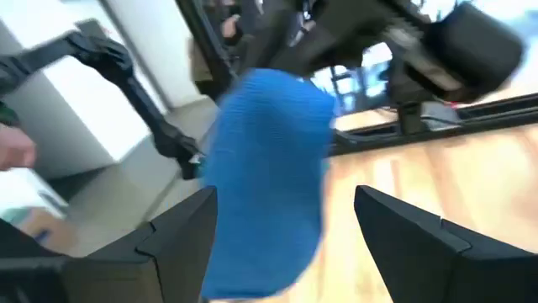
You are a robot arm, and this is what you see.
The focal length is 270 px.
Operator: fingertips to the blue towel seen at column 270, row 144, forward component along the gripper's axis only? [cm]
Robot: Moving straight along its axis, the tool tip reaches the level of the blue towel seen at column 270, row 144 after 2.6 centimetres.
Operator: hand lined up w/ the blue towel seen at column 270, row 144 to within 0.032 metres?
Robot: yes
